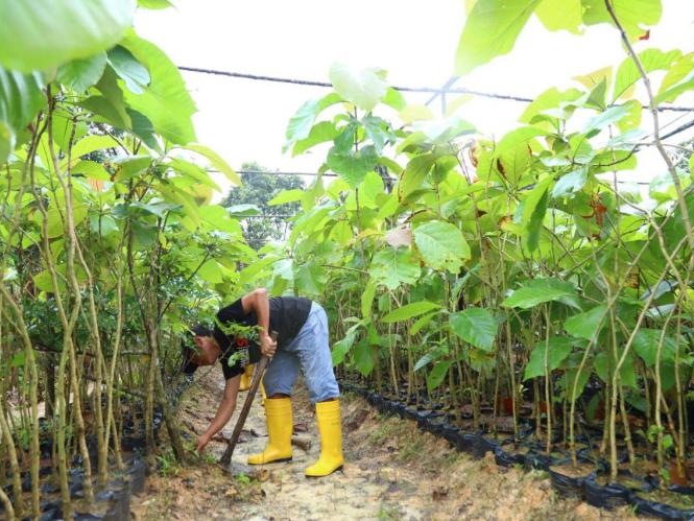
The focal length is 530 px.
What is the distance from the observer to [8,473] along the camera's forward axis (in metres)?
1.68

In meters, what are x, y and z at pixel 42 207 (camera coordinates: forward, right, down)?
(1.04, -0.60, -0.11)

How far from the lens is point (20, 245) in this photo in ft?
5.15

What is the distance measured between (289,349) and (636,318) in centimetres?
172

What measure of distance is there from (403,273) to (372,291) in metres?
0.29

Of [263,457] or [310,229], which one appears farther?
[263,457]

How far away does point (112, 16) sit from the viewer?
13.0 inches

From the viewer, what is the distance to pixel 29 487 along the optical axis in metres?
1.49

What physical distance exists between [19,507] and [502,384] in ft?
6.13

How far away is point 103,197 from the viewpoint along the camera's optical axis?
1632 mm

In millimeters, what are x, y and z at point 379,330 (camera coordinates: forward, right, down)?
(3068, 188, 407)

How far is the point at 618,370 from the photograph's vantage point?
1263mm

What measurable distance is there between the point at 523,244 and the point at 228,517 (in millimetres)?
1421

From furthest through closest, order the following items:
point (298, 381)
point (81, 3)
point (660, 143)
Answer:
point (298, 381) → point (660, 143) → point (81, 3)

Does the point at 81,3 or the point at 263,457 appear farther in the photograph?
the point at 263,457

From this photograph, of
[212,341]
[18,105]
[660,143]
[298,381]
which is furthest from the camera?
[298,381]

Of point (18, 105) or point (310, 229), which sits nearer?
point (18, 105)

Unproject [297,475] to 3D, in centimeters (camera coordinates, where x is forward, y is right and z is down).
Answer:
(249, -23, 102)

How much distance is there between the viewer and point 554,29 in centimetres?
102

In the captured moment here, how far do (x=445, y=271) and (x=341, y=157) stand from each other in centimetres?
54

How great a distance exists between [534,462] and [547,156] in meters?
0.97

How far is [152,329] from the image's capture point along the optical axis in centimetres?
193

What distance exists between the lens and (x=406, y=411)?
2792 millimetres
